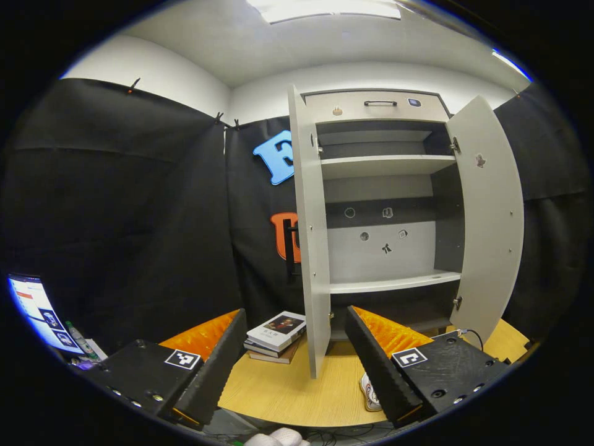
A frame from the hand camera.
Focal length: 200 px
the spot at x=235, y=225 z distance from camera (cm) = 106.0
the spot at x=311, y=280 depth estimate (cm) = 32.8
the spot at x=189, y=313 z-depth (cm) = 70.0
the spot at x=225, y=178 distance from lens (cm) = 104.4
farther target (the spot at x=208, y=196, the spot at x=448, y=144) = spot at x=208, y=196
